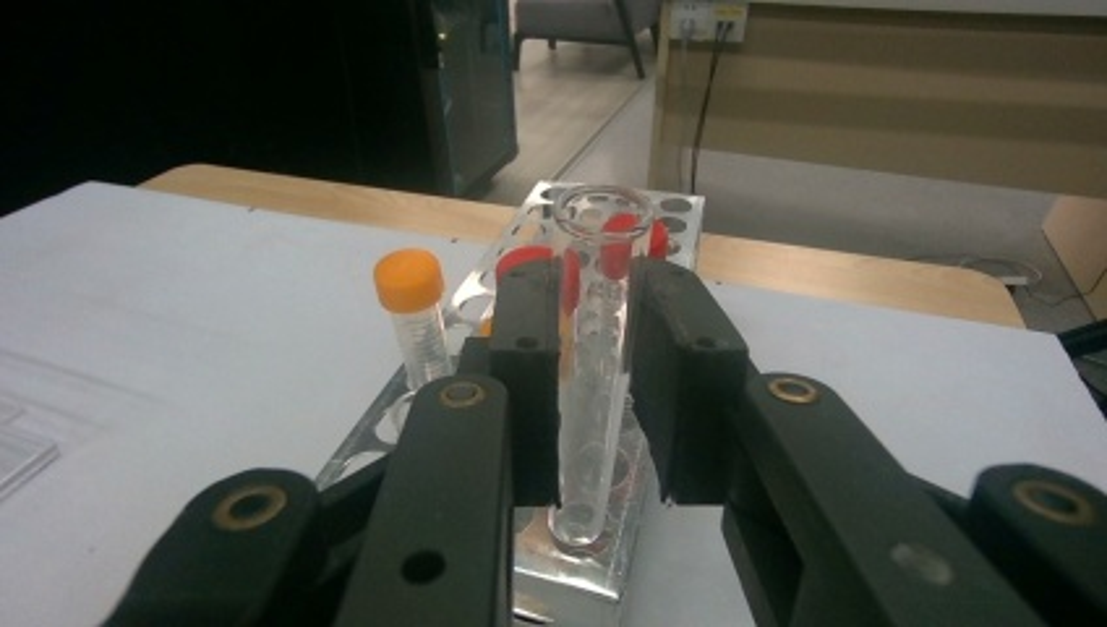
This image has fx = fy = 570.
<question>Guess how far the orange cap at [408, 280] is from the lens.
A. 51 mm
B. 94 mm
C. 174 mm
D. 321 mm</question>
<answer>C.</answer>
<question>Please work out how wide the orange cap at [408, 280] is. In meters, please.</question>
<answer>0.020 m</answer>
